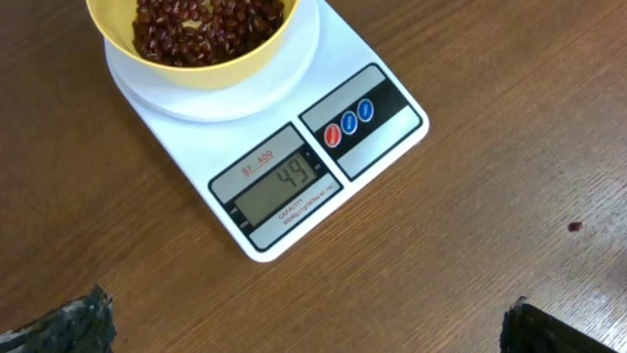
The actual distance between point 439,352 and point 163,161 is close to 8.6 in.
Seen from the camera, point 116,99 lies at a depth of 11.7 in.
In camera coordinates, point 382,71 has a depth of 11.4 in.
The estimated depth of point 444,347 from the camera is 10.3 in.
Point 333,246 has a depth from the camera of 10.9 in.
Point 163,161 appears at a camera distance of 11.3 in.
